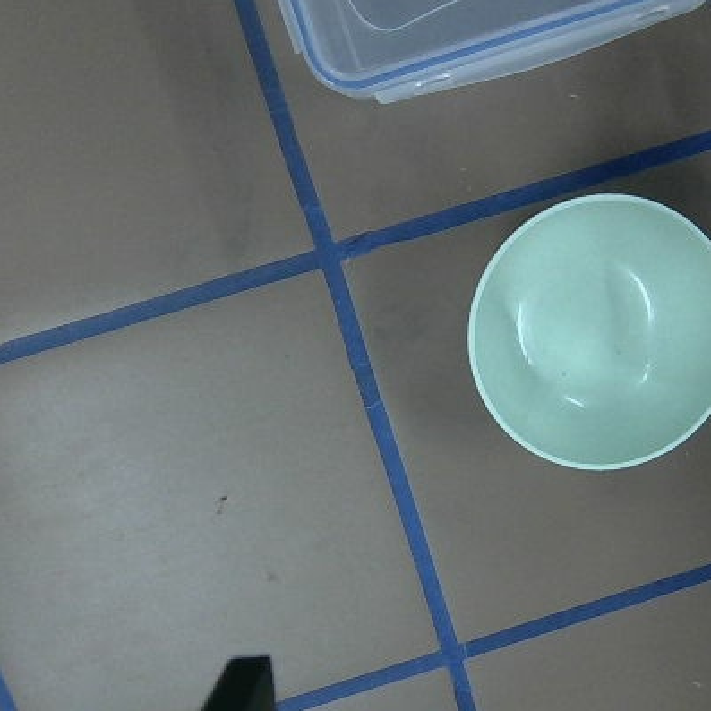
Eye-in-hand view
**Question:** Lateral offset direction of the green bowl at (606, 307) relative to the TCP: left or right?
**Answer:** right

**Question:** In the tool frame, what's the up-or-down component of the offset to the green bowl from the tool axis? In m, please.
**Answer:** up: 0.059 m

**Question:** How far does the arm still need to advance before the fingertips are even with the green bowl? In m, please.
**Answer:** 0.299 m

